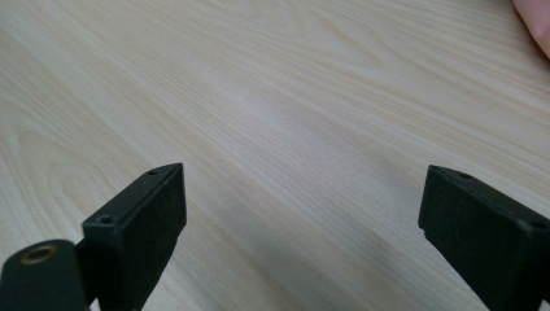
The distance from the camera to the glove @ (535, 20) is 16 cm.
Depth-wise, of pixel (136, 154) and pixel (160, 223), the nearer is pixel (160, 223).
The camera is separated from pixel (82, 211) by 14 cm.
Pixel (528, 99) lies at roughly 15 cm from the camera.
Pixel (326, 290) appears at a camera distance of 12 cm.
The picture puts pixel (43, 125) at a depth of 17 cm.
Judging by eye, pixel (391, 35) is 18 cm from the camera.
